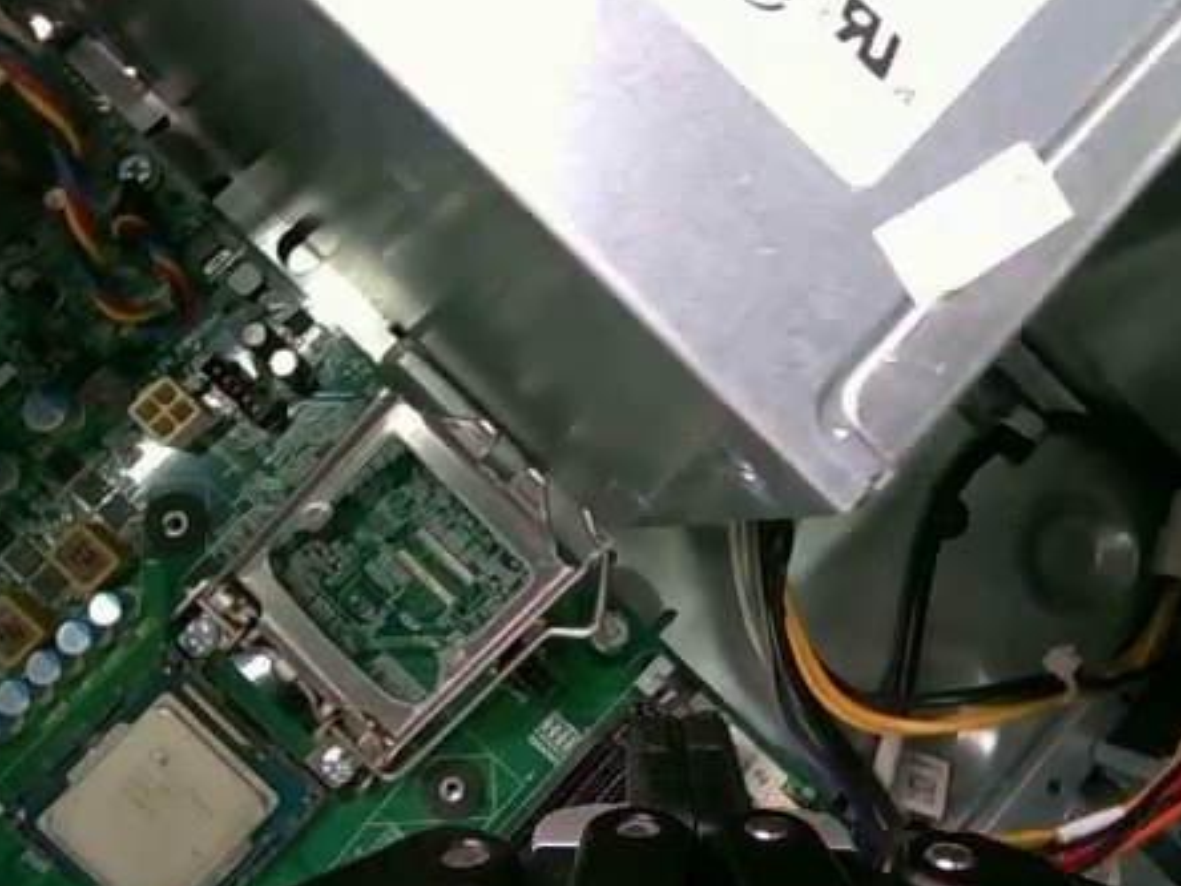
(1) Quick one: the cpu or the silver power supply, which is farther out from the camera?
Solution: the cpu
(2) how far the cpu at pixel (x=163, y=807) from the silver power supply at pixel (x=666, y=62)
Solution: 17.6 cm
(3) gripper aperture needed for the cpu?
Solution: 3.3 cm
